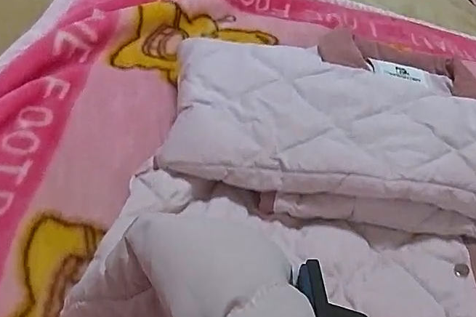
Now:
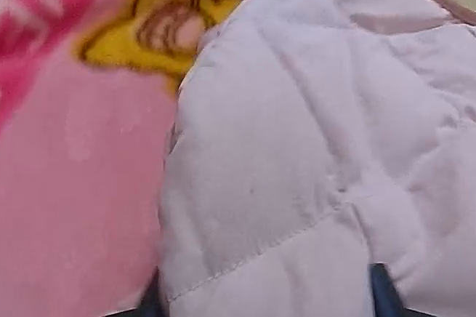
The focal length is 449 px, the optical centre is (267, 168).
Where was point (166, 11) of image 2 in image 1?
[158, 32]
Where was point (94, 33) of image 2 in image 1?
[117, 48]
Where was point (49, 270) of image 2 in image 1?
[108, 159]
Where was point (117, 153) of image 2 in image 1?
[137, 110]
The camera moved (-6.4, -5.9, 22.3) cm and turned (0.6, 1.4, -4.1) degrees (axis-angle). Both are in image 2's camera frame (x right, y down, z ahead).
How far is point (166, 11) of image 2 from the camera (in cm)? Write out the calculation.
Match in image 1: (158, 32)
Lens distortion: too large to triangulate
Estimated depth ~ 35.4 cm
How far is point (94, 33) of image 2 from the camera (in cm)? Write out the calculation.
Match in image 1: (117, 48)
Lens distortion: too large to triangulate
Estimated depth ~ 30.5 cm
